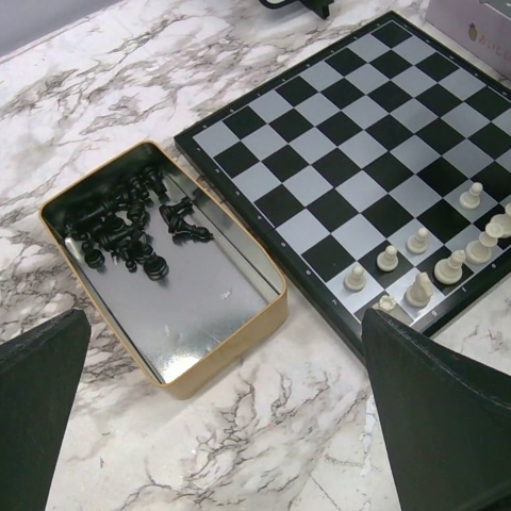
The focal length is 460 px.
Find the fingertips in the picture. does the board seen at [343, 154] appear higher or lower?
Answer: The board seen at [343, 154] is higher in the picture.
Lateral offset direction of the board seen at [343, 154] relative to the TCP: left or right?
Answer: My answer: right.
